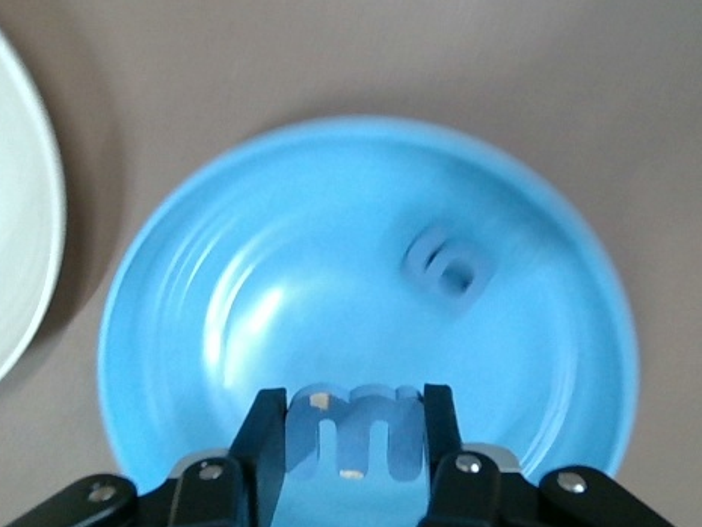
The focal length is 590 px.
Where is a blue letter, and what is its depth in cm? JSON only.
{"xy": [354, 431], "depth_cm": 14.3}
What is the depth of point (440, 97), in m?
0.219
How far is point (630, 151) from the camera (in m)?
0.219
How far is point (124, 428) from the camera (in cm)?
22.4
